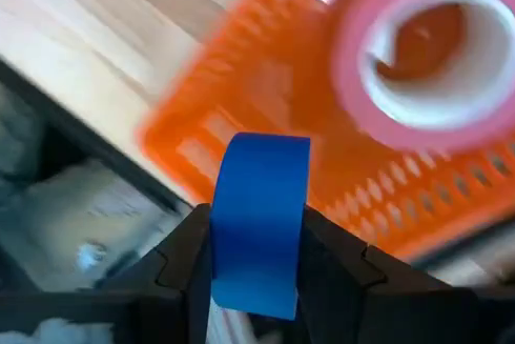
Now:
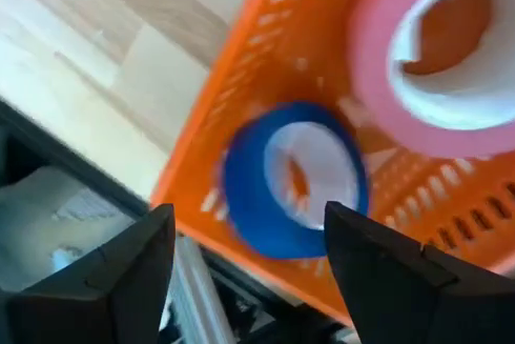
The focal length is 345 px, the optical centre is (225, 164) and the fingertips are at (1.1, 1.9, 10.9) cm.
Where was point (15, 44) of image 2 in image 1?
[57, 42]
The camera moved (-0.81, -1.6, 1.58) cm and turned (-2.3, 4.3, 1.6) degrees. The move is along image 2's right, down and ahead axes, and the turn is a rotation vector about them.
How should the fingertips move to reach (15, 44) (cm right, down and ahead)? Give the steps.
Match in image 1: (57, 42)
Lens distortion: small
With the camera's turn undone = (57, 42) rotated by (2.3, -4.3, -1.6) degrees = (17, 26)
Shift in y = 26 − 44 = -18 px
Pixels from centre = 26 − 164 = -138 px
Depth = (focal length × move down − pixels from centre × move ahead) ÷ shift = (345 × (-1.6) − (-138) × 1.58) ÷ (-18) = (-552 − (-218.04)) ÷ (-18) = -333.96 ÷ (-18) = 18.6 cm
Right of the camera ≈ -11.5 cm
Down from the camera ≈ -6.5 cm
From the fingertips = (right, down, depth) − fingertips = (-11.5, -6.5, 18.6) − (1.1, 1.9, 10.9) = (-12.6, -8.4, 7.7) cm
If I closed now, would that point be between the fingertips? no
